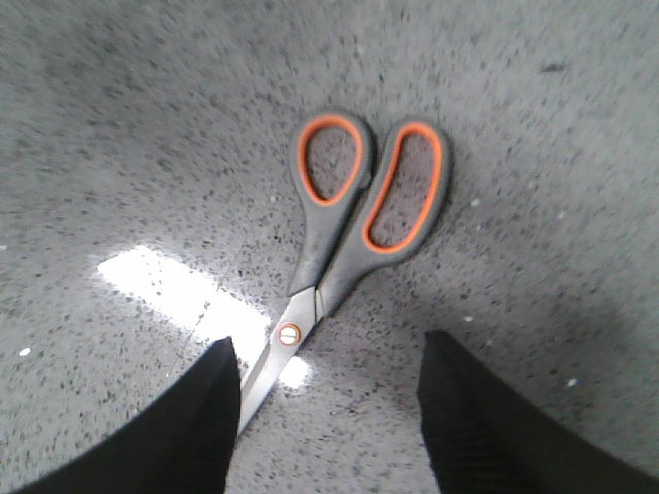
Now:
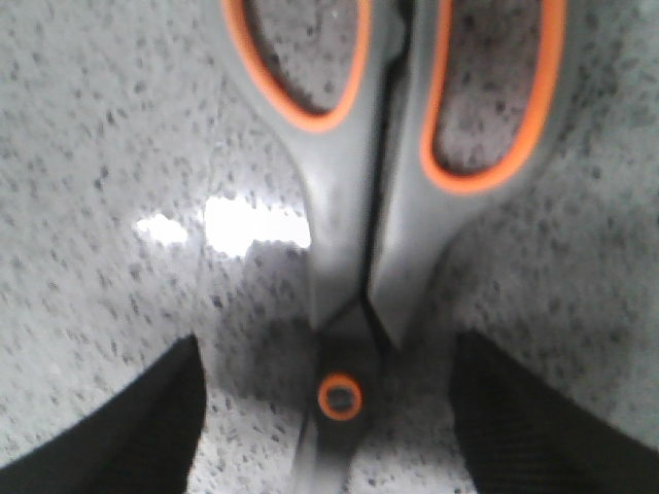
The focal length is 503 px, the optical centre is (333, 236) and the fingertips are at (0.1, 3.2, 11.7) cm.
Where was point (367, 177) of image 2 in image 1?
[335, 232]
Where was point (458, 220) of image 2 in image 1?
[369, 264]
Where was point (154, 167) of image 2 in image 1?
[237, 198]
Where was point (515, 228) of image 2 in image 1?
[396, 281]
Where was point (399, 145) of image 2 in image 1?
[353, 224]
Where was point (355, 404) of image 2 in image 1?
[295, 339]
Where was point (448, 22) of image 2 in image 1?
[390, 179]
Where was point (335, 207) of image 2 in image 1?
[317, 240]
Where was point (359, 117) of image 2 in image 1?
[340, 206]
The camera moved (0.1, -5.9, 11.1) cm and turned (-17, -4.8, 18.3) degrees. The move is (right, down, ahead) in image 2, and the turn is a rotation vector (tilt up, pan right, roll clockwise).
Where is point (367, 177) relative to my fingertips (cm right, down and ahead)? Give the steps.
Same point in image 1: (335, 232)
Lens distortion: small
Without the rotation = (335, 232) rotated by (17, 4.8, -18.3) degrees = (352, 73)
Disparity in y = 73 - 177 = -104 px
Pixels from centre = 73 - 236 = -163 px
Depth = (focal length * move down - pixels from centre * move ahead) / disparity = (503 * (-5.9) - (-163) * 11.1) / (-104) = (-2967.7 - (-1809.3)) / (-104) = -1158.4 / (-104) = 11.1 cm
Right of the camera = (x - centre x) * depth / focal length = (367 - 333) * 11.1 / 503 = 0.8 cm
Down from the camera = (y - centre y) * depth / focal length = (177 - 236) * 11.1 / 503 = -1.3 cm
Offset = (right, down, depth) - fingertips = (0.8, -1.3, 11.1) - (0.1, 3.2, 11.7) = (0.7, -4.5, -0.6) cm
Between the fingers? no
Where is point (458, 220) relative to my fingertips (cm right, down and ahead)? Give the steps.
Same point in image 1: (369, 264)
Lens distortion: small
Without the rotation = (369, 264) rotated by (17, 4.8, -18.3) degrees = (396, 94)
Disparity in y = 94 - 220 = -126 px
Pixels from centre = 94 - 236 = -142 px
Depth = (focal length * move down - pixels from centre * move ahead) / disparity = (503 * (-5.9) - (-142) * 11.1) / (-126) = (-2967.7 - (-1576.2)) / (-126) = -1391.5 / (-126) = 11.0 cm
Right of the camera = (x - centre x) * depth / focal length = (458 - 333) * 11.0 / 503 = 2.7 cm
Down from the camera = (y - centre y) * depth / focal length = (220 - 236) * 11.0 / 503 = -0.3 cm
Offset = (right, down, depth) - fingertips = (2.7, -0.3, 11.0) - (0.1, 3.2, 11.7) = (2.6, -3.5, -0.7) cm
Between the fingers? no
